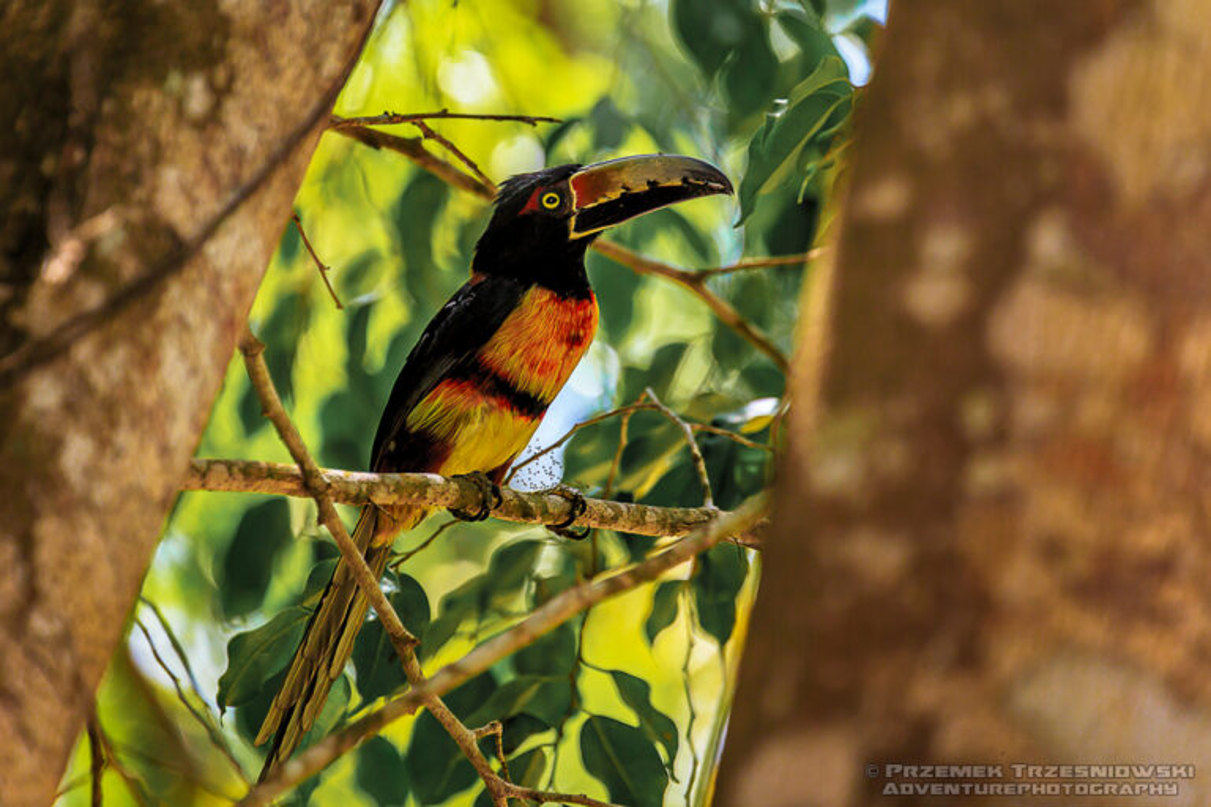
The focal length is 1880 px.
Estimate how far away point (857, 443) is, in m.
0.459
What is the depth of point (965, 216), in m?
0.460
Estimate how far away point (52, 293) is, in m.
0.532
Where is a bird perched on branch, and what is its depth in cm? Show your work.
Position in the image: (484, 377)
Endpoints: (262, 779), (622, 159)
Size in pixels = sqrt((622 - 262)^2 + (779 - 159)^2) = 717 px
True size ≈ 36.0 cm
Depth = focal length * true size / size in pixels = 1880 * 36.0 / 717 = 94.4 cm
